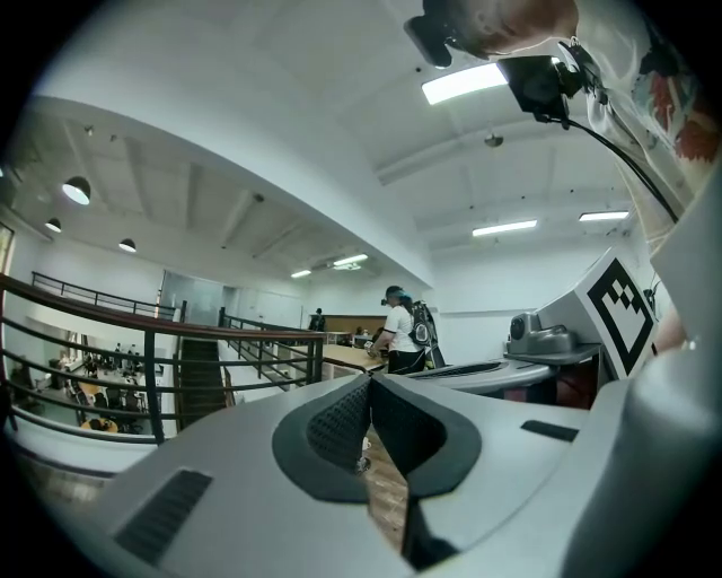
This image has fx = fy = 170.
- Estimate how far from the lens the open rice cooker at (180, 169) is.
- I don't see any open rice cooker in this image.
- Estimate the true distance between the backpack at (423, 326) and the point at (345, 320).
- approx 15.9 ft
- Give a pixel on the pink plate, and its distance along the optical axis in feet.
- I can't find the pink plate in this picture.
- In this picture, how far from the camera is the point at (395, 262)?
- Close to 9.1 ft.
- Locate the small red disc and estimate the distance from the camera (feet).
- I can't find the small red disc in this picture.
